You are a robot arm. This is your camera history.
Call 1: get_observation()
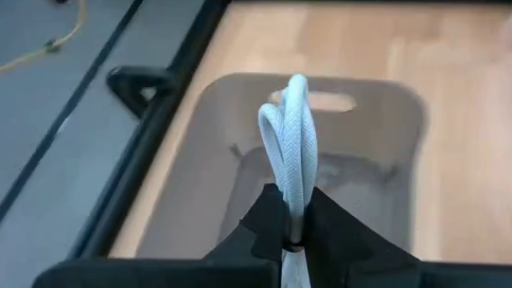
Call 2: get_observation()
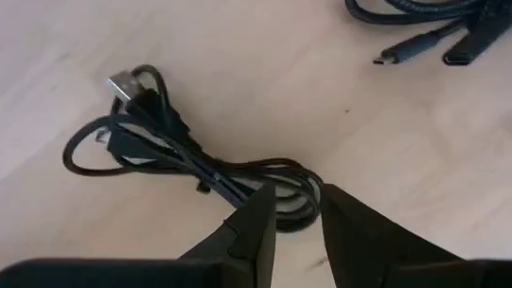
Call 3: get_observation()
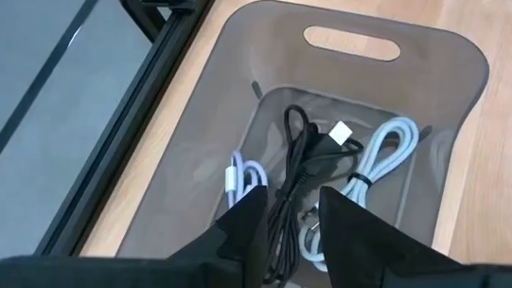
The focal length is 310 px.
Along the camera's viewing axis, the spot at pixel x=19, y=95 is 143.4 cm out.
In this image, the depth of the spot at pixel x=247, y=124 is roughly 23.8 cm.
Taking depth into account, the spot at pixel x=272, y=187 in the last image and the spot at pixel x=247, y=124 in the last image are 5.3 cm apart.
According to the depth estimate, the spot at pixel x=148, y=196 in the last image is 23.4 cm from the camera.
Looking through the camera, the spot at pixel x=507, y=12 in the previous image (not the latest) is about 14.0 cm away.
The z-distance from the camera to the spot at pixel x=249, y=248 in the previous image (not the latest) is 6.3 cm.
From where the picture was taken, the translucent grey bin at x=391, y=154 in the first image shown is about 20.8 cm away.
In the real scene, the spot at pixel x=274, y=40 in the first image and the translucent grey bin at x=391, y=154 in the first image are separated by 18.4 cm, point to point.
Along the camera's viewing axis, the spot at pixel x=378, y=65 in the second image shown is 16.3 cm out.
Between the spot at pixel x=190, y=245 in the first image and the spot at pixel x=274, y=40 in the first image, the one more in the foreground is the spot at pixel x=190, y=245 in the first image.
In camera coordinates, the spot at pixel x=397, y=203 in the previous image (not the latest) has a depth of 17.6 cm.
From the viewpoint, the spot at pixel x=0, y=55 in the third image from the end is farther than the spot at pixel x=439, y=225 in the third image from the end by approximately 185.4 cm.
